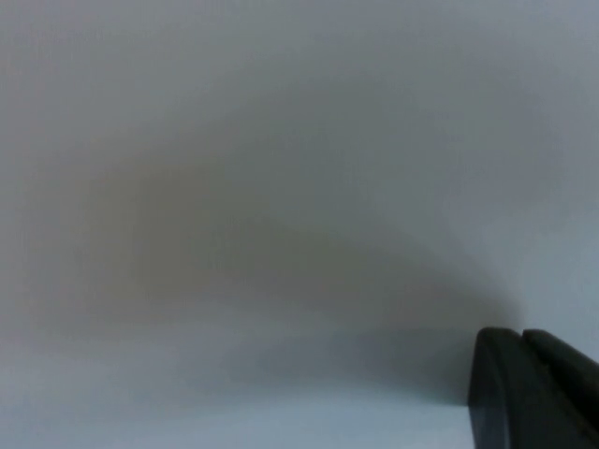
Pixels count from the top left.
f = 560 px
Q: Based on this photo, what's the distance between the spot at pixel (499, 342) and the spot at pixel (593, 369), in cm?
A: 1.6 cm or so.
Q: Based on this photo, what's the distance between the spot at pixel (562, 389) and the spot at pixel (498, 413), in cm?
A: 1.1 cm or so.
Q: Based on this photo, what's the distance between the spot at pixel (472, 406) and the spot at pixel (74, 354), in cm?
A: 8.1 cm or so.
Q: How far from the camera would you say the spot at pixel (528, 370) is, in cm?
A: It's roughly 9.2 cm from the lens.
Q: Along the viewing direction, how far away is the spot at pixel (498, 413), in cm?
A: Roughly 9.3 cm.
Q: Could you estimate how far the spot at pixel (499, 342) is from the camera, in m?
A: It's 0.103 m away.
